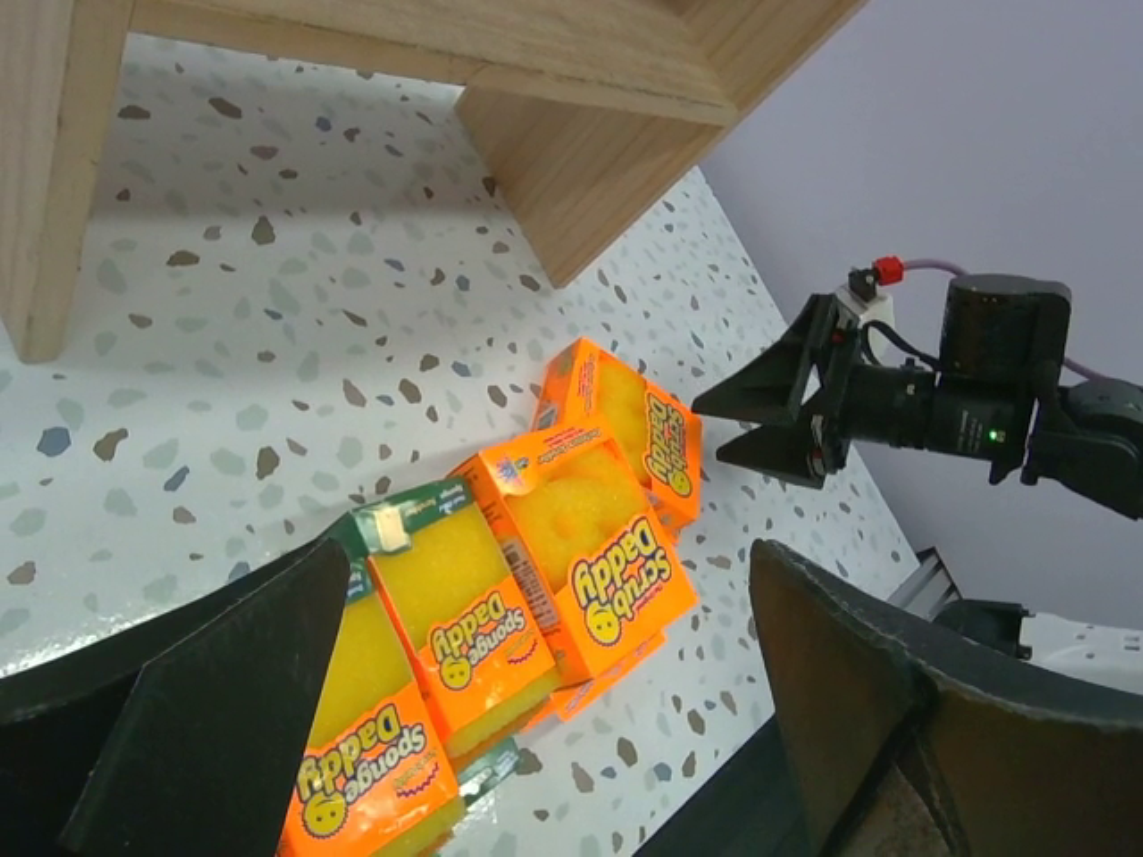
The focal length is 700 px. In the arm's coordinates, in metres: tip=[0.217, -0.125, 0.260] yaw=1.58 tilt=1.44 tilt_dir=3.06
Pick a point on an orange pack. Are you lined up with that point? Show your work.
Orange pack: at (590, 382)
Where the gripper would land if lowered vertically: (233, 724)
Error right in the image ≈ 0.172 m
Error up in the image ≈ 0.244 m
Image right, in the arm's axes = (cos(yaw), sin(yaw)) = (cos(1.58), sin(1.58)) = (-0.009, 1.000)
Image up, in the arm's axes = (-sin(yaw), cos(yaw)) = (-1.000, -0.009)
Move = error right · image right + error up · image up = 0.172 · (-0.009, 1.000) + 0.244 · (-1.000, -0.009) = (-0.246, 0.170) m
Goal = tip + move = (0.217, -0.125) + (-0.246, 0.170) = (-0.029, 0.045) m
Distance to move = √((-0.246)² + 0.170²) = 0.299 m
Lined up (within 0.02 m)? 0.299 ≥ 0.02, so no
